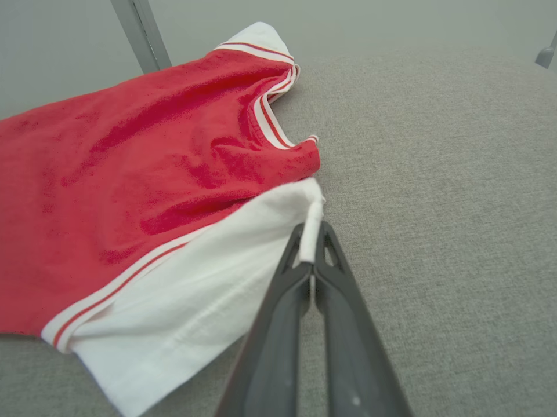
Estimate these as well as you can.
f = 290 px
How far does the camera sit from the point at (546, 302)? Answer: 13.0 centimeters.
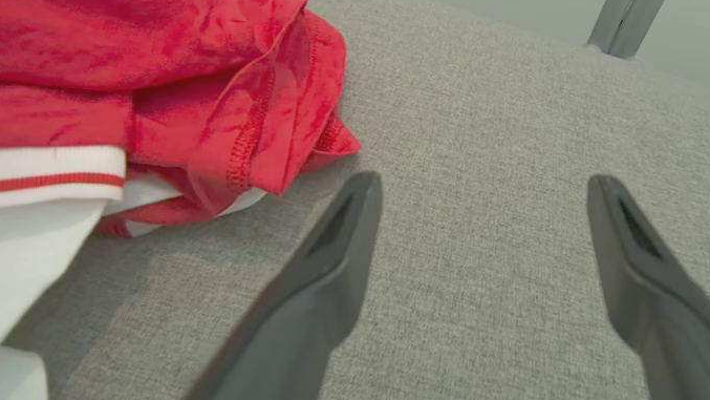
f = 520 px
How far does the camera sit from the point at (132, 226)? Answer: 20.7 centimeters.
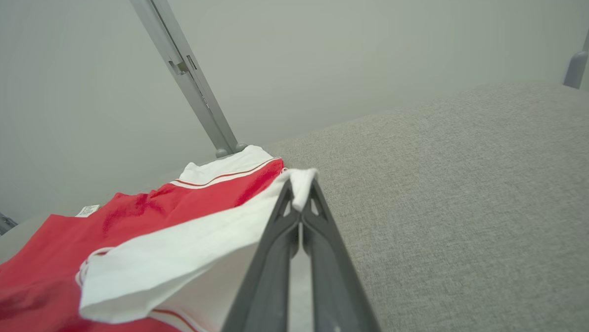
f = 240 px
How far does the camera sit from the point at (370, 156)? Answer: 28.7 centimeters.
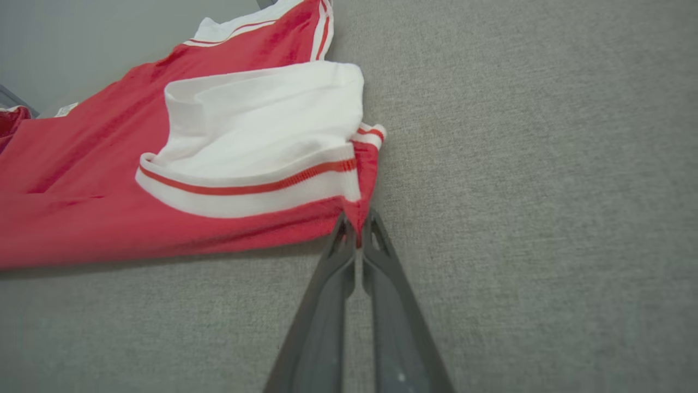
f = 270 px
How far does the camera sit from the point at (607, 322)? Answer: 8.7 centimeters.
